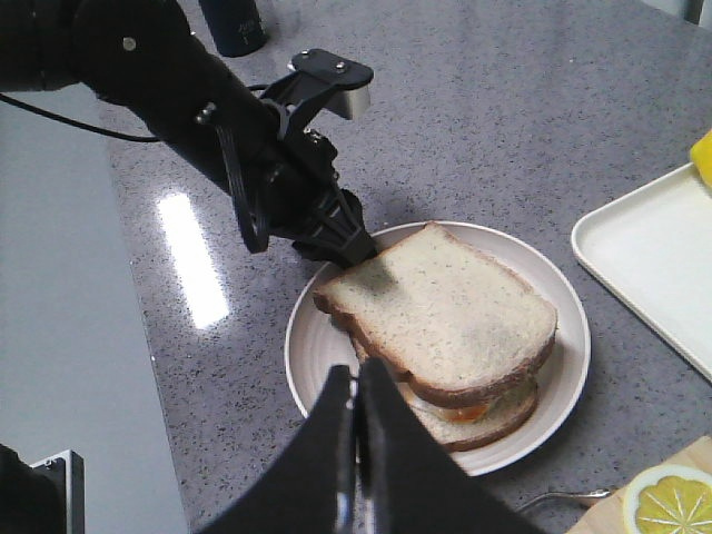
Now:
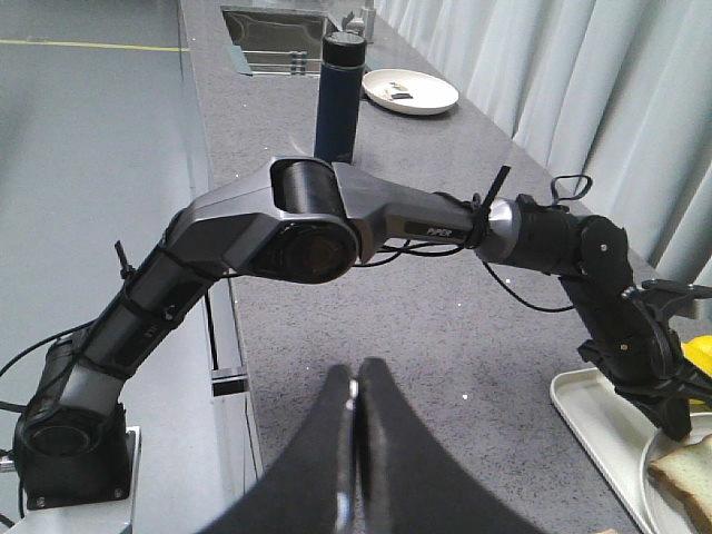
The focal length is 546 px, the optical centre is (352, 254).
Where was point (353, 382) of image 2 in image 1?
on the gripper
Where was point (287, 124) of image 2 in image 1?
hidden
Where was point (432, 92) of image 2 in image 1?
out of view
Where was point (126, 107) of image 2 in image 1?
hidden
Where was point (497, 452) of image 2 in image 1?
hidden
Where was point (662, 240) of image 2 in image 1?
out of view
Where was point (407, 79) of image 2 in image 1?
out of view
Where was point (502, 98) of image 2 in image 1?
out of view
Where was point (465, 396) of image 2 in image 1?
hidden
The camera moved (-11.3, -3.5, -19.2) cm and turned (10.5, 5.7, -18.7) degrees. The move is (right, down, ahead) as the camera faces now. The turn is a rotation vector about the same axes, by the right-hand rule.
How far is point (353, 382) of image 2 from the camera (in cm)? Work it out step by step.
Same point in image 1: it moves with the camera, so can't triangulate
Depth ~ 10.2 cm
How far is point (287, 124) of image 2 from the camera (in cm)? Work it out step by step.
Same point in image 1: hidden, so can't triangulate
Depth ~ 109.2 cm
